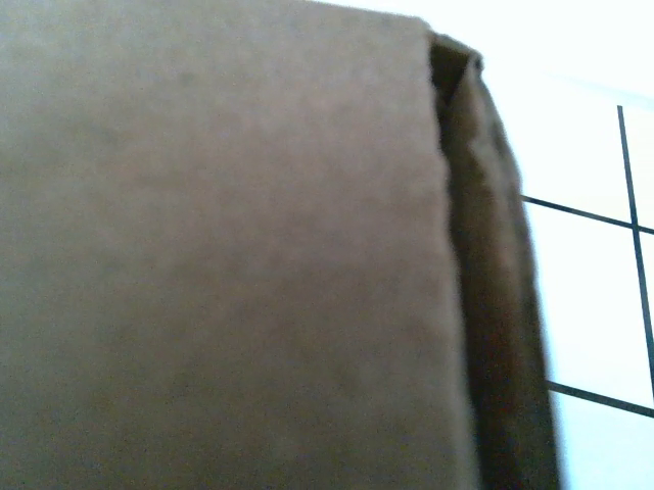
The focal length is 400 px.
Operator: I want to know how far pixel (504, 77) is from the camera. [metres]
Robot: About 0.268 meters.
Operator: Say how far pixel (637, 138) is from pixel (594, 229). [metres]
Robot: About 0.085 meters.
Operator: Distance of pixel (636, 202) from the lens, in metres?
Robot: About 0.230 meters.
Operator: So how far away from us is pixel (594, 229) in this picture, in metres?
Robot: About 0.219 meters.
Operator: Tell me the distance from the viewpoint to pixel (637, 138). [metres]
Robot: About 0.254 meters.
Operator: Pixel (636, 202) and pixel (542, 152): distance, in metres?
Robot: About 0.059 meters.
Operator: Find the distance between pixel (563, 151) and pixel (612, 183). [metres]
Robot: About 0.033 meters.
